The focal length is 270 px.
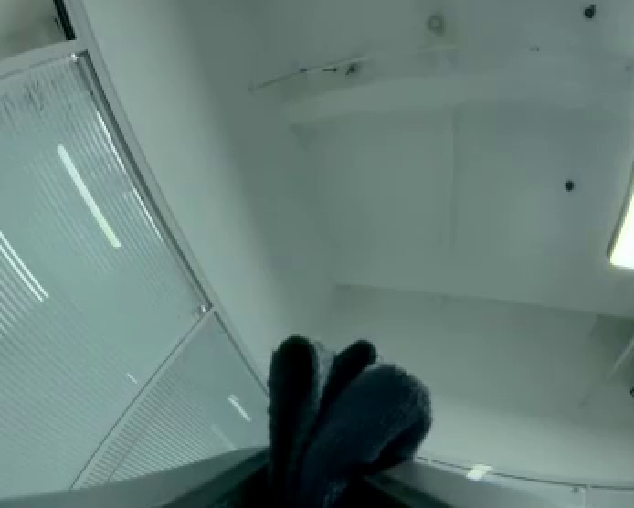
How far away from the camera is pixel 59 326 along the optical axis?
2.268 ft

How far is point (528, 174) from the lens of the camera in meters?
1.568

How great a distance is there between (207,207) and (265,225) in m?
0.476

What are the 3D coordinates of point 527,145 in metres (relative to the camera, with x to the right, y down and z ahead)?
(1.276, -0.720, 1.490)

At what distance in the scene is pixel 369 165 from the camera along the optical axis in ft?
6.475

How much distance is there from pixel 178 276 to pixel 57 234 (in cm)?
53.6

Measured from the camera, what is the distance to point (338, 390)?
8.2cm

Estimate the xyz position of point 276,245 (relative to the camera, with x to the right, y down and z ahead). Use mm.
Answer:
(-265, -58, 1837)

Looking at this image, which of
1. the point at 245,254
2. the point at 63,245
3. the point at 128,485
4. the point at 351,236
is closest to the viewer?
the point at 128,485

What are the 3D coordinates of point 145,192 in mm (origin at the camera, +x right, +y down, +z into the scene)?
(-685, -272, 1021)

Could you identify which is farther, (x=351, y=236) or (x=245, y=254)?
(x=351, y=236)

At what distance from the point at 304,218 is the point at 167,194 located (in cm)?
116.2

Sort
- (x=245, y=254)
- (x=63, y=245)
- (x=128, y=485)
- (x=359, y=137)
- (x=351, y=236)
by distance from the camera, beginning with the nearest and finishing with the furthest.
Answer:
1. (x=128, y=485)
2. (x=63, y=245)
3. (x=245, y=254)
4. (x=359, y=137)
5. (x=351, y=236)

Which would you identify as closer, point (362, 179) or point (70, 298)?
point (70, 298)

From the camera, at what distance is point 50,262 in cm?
68.8

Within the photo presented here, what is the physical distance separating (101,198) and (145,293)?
0.409 m

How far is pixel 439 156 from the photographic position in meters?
1.758

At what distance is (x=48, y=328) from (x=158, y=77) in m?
1.076

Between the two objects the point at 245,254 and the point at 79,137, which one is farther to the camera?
the point at 245,254

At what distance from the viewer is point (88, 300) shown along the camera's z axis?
79.8 cm

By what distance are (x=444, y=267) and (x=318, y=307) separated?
3.678 ft

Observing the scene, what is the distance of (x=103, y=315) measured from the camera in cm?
84.1

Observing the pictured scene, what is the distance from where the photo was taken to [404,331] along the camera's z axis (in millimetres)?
2265
